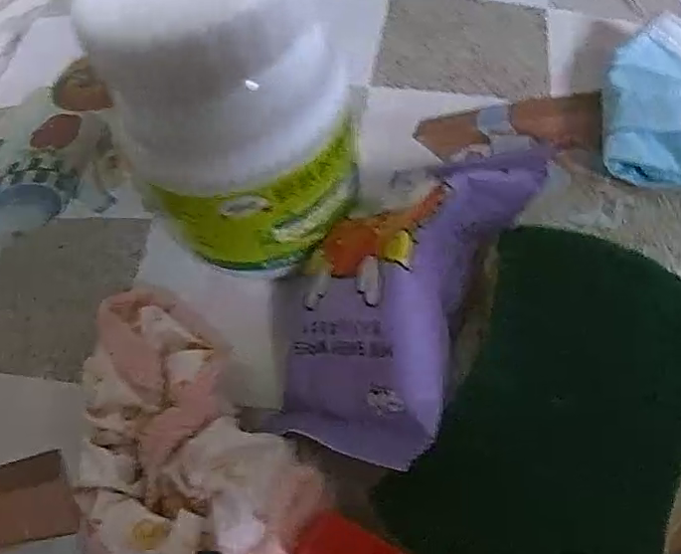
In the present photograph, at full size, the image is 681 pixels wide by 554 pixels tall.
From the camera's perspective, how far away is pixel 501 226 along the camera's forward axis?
0.158 metres

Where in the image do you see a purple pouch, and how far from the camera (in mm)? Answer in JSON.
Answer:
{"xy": [380, 341], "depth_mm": 134}

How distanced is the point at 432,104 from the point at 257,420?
127mm

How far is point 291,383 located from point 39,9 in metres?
0.267

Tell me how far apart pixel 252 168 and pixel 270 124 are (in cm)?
1.1

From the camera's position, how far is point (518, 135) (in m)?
0.206

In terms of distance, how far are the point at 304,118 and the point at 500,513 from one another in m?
0.099

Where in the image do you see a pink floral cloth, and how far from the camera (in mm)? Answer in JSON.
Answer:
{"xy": [161, 421], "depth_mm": 146}

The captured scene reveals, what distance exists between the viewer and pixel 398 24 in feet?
0.780

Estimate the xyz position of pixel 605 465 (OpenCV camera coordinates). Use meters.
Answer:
(0.062, 0.042, 0.128)

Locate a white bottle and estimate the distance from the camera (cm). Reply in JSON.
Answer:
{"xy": [231, 92], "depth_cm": 11.8}

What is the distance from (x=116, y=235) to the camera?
20.6 cm

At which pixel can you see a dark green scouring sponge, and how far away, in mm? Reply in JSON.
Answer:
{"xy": [579, 401], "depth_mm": 135}

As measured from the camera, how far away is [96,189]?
0.217 m

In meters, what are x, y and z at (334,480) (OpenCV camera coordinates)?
(-0.002, 0.053, 0.152)

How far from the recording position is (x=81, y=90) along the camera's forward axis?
0.245 m

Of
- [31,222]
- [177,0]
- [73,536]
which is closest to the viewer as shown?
[177,0]

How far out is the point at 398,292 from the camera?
134 millimetres

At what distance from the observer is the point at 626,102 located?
0.609 feet

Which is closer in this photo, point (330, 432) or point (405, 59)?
point (330, 432)

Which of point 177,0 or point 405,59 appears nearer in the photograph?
point 177,0
